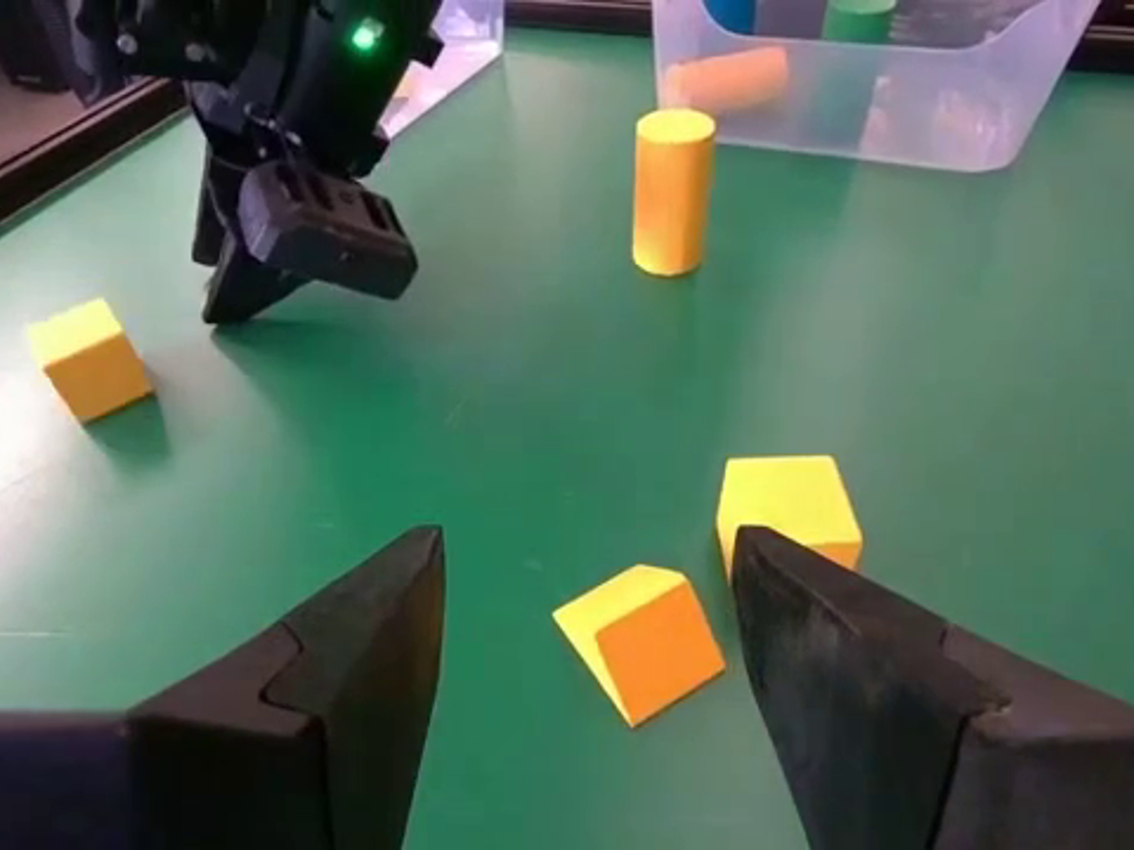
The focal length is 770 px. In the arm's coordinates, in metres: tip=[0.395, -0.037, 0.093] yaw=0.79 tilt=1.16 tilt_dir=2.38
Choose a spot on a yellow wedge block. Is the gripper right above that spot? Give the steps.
Yellow wedge block: at (639, 638)
Where the gripper would land: (600, 827)
Gap right in the picture: about 0.013 m
Gap up in the picture: about 0.038 m
Picture right, in the arm's axes = (cos(yaw), sin(yaw)) = (cos(0.79), sin(0.79)) = (0.704, 0.710)
Picture up, in the arm's axes = (-sin(yaw), cos(yaw)) = (-0.710, 0.704)
Move = gap right * picture right + gap up * picture up = 0.013 * (0.704, 0.710) + 0.038 * (-0.710, 0.704) = (-0.018, 0.036) m
New position = tip + move = (0.395, -0.037) + (-0.018, 0.036) = (0.377, -0.001) m
Distance to move = sqrt((-0.018)^2 + 0.036^2) = 0.040 m
Lined up (within 0.02 m)? 0.040 >= 0.02, so no
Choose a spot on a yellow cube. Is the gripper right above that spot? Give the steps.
Yellow cube: at (790, 506)
Where the gripper would land: (600, 827)
Gap right in the picture: about 0.055 m
Gap up in the picture: about 0.066 m
Picture right, in the arm's axes = (cos(yaw), sin(yaw)) = (cos(0.79), sin(0.79)) = (0.704, 0.710)
Picture up, in the arm's axes = (-sin(yaw), cos(yaw)) = (-0.710, 0.704)
Move = gap right * picture right + gap up * picture up = 0.055 * (0.704, 0.710) + 0.066 * (-0.710, 0.704) = (-0.008, 0.086) m
New position = tip + move = (0.395, -0.037) + (-0.008, 0.086) = (0.387, 0.049) m
Distance to move = sqrt((-0.008)^2 + 0.086^2) = 0.086 m
Lined up (within 0.02 m)? 0.086 >= 0.02, so no
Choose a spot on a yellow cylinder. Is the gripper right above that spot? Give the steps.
Yellow cylinder: at (672, 192)
Where the gripper would land: (600, 827)
Gap right in the picture: about 0.043 m
Gap up in the picture: about 0.219 m
Picture right, in the arm's axes = (cos(yaw), sin(yaw)) = (cos(0.79), sin(0.79)) = (0.704, 0.710)
Picture up, in the arm's axes = (-sin(yaw), cos(yaw)) = (-0.710, 0.704)
Move = gap right * picture right + gap up * picture up = 0.043 * (0.704, 0.710) + 0.219 * (-0.710, 0.704) = (-0.125, 0.185) m
New position = tip + move = (0.395, -0.037) + (-0.125, 0.185) = (0.270, 0.148) m
Distance to move = sqrt((-0.125)^2 + 0.185^2) = 0.223 m
Lined up (within 0.02 m)? 0.223 >= 0.02, so no
